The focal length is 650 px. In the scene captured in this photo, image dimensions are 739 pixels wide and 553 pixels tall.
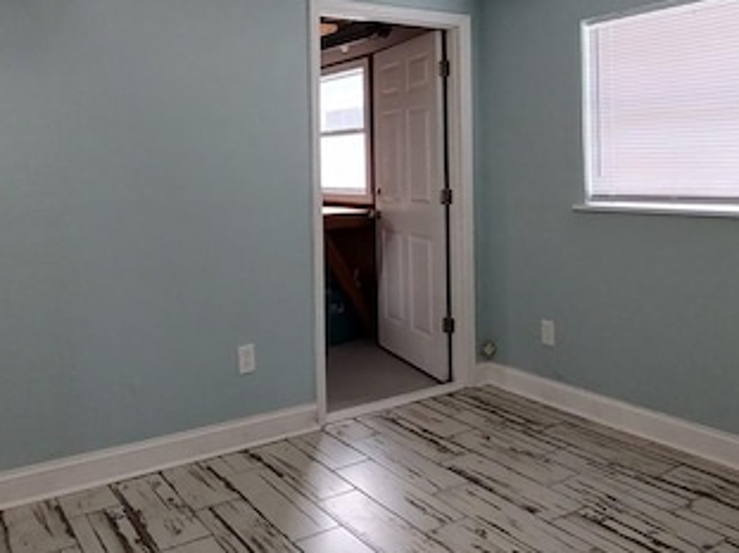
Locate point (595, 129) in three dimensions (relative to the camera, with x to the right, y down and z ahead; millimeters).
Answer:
(1106, -747, 3213)

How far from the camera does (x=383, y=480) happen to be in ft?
9.13

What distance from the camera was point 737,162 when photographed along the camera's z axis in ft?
8.89

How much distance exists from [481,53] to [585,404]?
1.93m

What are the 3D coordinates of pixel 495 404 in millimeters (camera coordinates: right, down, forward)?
(639, 624, 3596)

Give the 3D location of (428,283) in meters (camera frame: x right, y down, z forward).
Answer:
(0.34, 0.01, 3.97)

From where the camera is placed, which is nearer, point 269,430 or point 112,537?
point 112,537

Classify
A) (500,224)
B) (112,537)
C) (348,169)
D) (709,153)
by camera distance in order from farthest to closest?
(348,169)
(500,224)
(709,153)
(112,537)

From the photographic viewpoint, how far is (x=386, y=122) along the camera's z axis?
4166mm

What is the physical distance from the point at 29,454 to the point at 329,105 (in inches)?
146

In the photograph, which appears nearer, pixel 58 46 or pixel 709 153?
pixel 58 46

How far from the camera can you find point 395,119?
13.3 ft

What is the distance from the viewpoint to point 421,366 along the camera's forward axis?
4.12 meters

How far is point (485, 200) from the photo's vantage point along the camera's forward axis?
376 cm

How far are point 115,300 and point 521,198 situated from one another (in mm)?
2127

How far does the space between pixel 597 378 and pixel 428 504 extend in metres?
1.20

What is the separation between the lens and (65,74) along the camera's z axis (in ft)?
7.91

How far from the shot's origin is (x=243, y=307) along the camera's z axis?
3.00 meters

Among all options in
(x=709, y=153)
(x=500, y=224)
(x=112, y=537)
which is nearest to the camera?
(x=112, y=537)

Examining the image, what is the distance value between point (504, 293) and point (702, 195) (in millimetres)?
1191

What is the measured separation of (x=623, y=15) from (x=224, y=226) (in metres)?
2.08

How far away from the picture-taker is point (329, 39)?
4819 millimetres

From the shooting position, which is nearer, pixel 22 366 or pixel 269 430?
pixel 22 366
